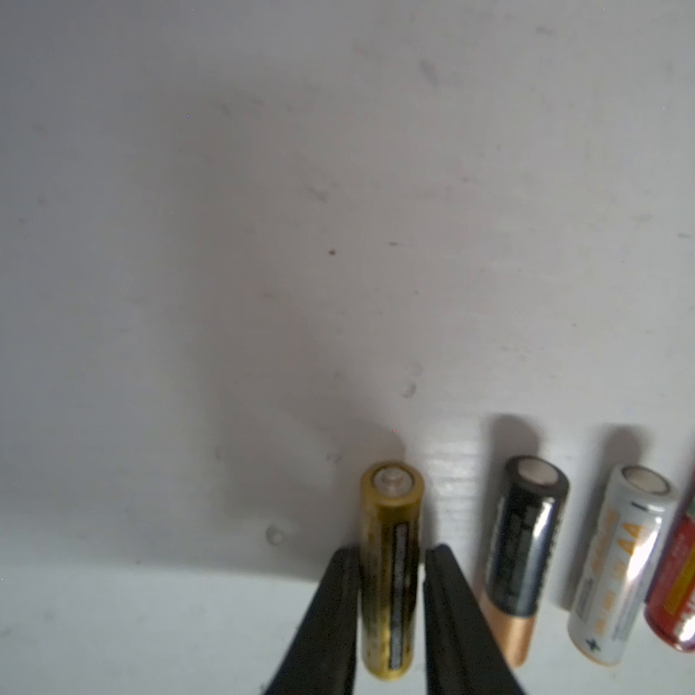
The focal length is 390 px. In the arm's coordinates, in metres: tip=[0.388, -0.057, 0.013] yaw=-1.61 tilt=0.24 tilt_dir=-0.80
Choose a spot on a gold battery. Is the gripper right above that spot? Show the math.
Gold battery: pixel (391, 541)
Spot straight below the gripper: (396, 561)
Gap right in the image ≈ -0.003 m
Gap up in the image ≈ 0.016 m
Image right, in the arm's axes = (cos(yaw), sin(yaw)) = (cos(-1.61), sin(-1.61)) = (-0.039, -0.999)
Image up, in the arm's axes = (-sin(yaw), cos(yaw)) = (0.999, -0.039)
Move = gap right × image right + gap up × image up = -0.003 × (-0.039, -0.999) + 0.016 × (0.999, -0.039) = (0.016, 0.002) m
Target = tip + move = (0.388, -0.057) + (0.016, 0.002) = (0.404, -0.055) m
Distance to move = √(0.016² + 0.002²) = 0.016 m
Lined up (within 0.02 m)? 0.016 < 0.02, so yes
